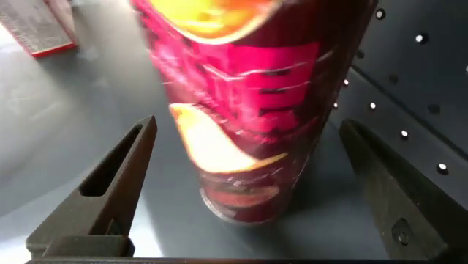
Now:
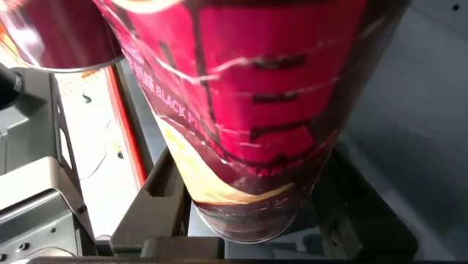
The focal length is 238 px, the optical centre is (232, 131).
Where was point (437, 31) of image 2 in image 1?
hidden
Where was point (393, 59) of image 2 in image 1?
hidden
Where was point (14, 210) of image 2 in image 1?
out of view
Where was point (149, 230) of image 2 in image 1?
on the gripper
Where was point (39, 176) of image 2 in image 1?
out of view
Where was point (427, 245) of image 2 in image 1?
out of view
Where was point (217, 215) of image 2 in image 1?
on the gripper
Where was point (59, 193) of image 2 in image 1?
out of view
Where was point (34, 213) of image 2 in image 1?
out of view
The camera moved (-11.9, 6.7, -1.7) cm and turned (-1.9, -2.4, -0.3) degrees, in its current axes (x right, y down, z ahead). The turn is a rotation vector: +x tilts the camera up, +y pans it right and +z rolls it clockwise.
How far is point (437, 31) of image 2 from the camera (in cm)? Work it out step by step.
Same point in image 1: hidden, so can't triangulate
Depth by eye: about 23.4 cm
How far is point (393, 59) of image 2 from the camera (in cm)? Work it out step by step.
Same point in image 1: hidden, so can't triangulate
Depth by eye: about 22.4 cm
